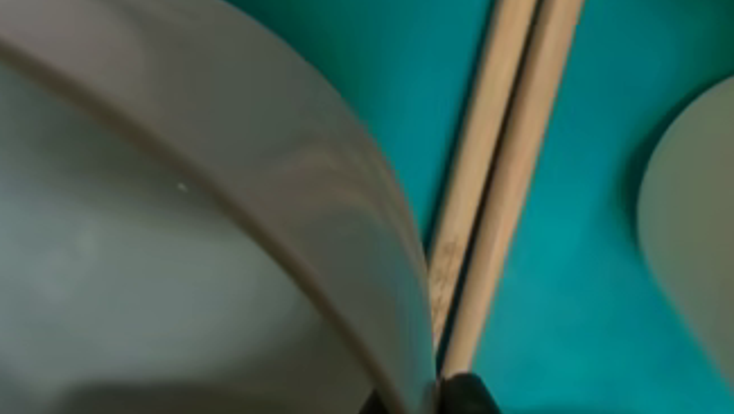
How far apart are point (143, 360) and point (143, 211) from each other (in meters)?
0.033

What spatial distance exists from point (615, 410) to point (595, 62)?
0.284 ft

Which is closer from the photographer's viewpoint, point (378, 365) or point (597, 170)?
point (378, 365)

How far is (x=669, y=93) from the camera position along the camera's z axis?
0.147 metres

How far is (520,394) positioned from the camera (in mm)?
172

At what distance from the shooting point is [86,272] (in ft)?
0.477

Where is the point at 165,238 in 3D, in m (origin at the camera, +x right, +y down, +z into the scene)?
(-0.037, 0.006, 0.143)

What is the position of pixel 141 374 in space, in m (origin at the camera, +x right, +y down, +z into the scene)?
(-0.045, 0.033, 0.154)

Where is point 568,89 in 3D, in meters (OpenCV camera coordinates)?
(0.041, -0.024, 0.144)

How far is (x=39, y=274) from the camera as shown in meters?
0.145

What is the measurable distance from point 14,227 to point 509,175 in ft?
0.305

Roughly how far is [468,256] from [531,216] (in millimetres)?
16

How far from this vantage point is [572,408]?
0.575ft

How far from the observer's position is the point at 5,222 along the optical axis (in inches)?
5.50

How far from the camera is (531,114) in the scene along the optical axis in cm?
13.9

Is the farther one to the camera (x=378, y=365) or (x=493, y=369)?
(x=493, y=369)

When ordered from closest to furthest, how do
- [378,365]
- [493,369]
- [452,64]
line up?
[378,365] → [452,64] → [493,369]

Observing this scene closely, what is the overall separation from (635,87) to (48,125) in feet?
0.367

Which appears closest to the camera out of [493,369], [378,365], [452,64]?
[378,365]

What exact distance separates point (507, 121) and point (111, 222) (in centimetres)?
7.7

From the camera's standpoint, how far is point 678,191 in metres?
0.135

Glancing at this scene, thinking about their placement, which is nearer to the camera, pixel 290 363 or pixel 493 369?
pixel 290 363

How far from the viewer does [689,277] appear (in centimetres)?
12.7
